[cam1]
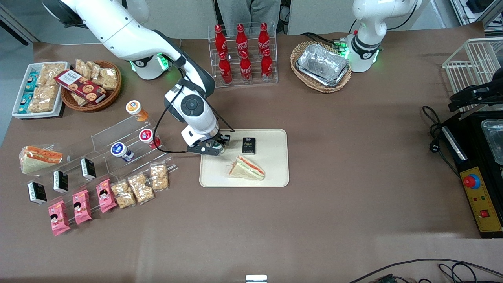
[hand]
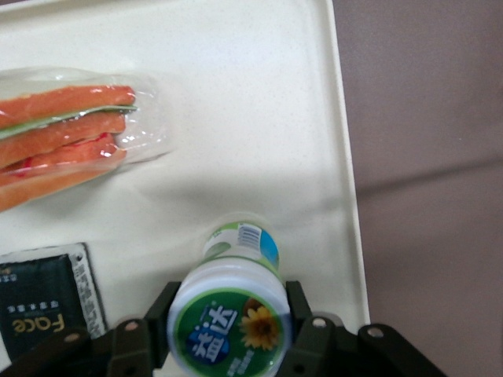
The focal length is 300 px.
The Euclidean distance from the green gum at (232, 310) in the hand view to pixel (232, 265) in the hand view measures 1.9 centimeters.
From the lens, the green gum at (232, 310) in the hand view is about 12.6 centimeters away.
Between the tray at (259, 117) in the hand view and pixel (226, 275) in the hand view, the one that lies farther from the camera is the tray at (259, 117) in the hand view.
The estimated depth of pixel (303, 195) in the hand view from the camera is 19.6 centimeters.
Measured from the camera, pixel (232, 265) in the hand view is 13.3 centimeters away.
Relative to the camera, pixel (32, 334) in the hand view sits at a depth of 19.9 centimeters.
